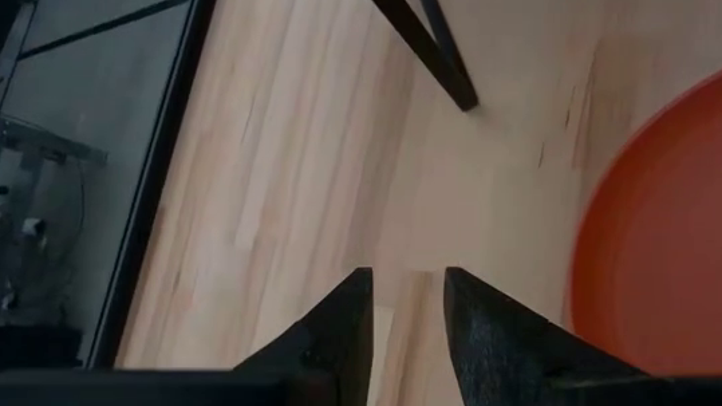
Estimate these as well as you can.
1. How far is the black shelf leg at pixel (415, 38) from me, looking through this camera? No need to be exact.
20 cm
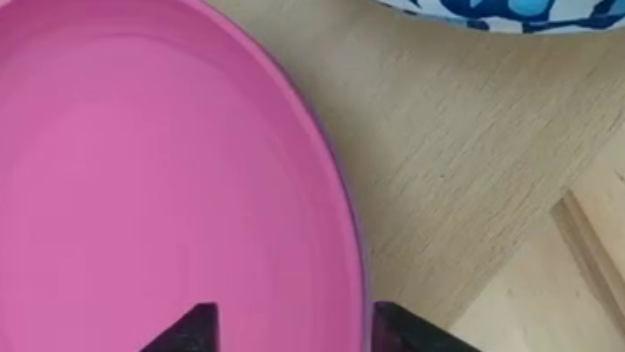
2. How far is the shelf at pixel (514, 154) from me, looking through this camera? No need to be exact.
16 cm
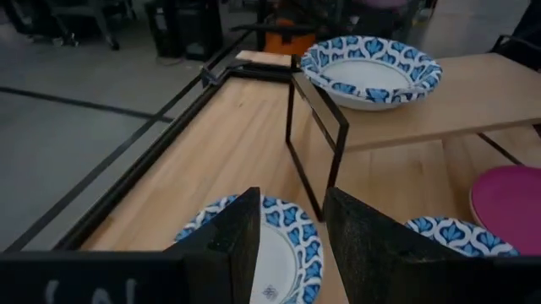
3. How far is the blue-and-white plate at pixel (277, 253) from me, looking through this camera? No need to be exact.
38 cm
